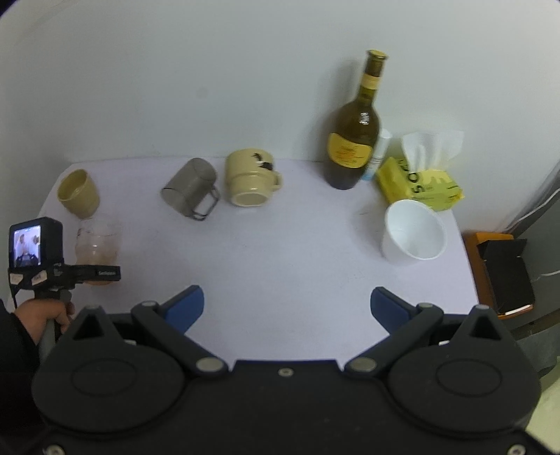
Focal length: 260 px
[request] Locate the tissue pack and estimate the distance from the camera (m).
[reply] (420,182), 0.423 m
[request] How much distance separates the camera from pixel (302,97), in m?
[reply] 0.405 m
[request] From where this photo was taken, how far away is the wine bottle seen at (354,139), in m?
[reply] 0.385 m
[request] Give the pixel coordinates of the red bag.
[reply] not in this picture
[request] Between pixel (372,133) and pixel (214,49), what's the distance, in m?
[reply] 0.288 m
[request] Give the pixel coordinates of the white table.
[reply] (280,252)
